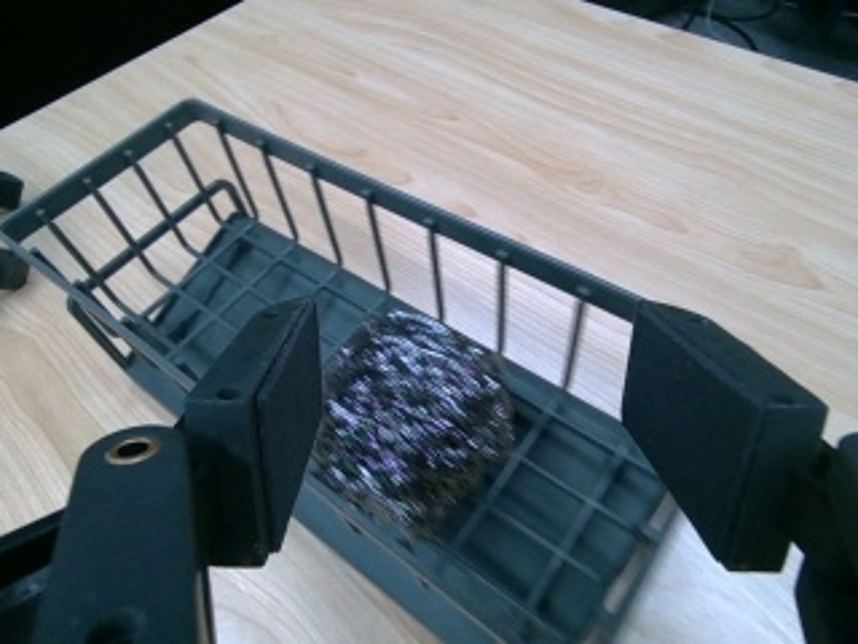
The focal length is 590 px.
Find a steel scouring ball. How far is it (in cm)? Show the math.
Position in the image: (419, 409)
Opposite edges: (362, 506), (461, 337)
Apparent size = sqrt((461 - 362)^2 + (506 - 337)^2) = 196 px
True size: about 5.2 cm
Distance from the camera = focal length * true size / apparent size = 590 * 5.2 / 196 = 15.7 cm
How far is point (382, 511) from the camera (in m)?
0.154
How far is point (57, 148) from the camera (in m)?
0.416
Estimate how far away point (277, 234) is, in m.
0.280
